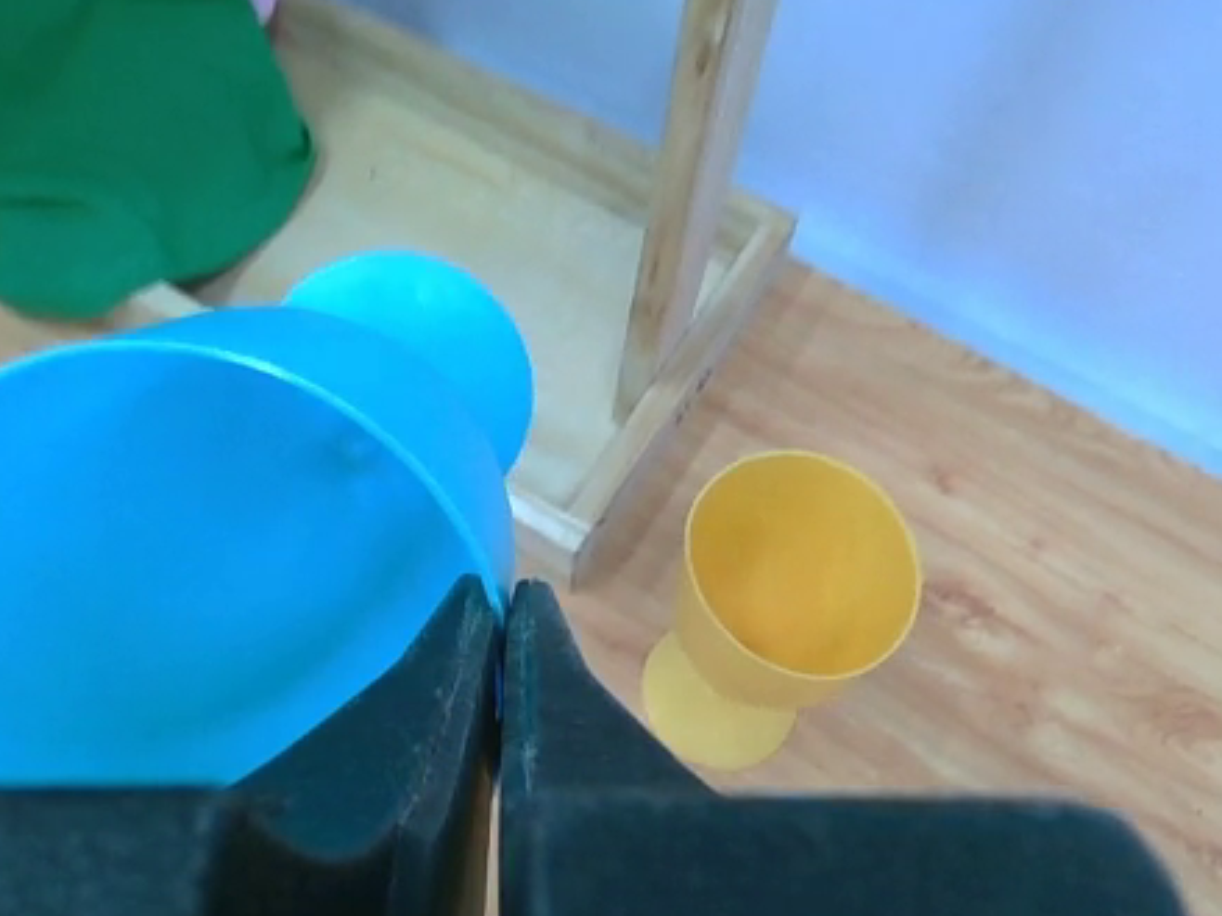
**Question:** Would the yellow cup near (x=797, y=597) go between two walls 0.2 m apart?
**Answer:** Yep

**Question:** Report the depth value at the yellow cup near (x=797, y=597).
**Answer:** About 0.444 m

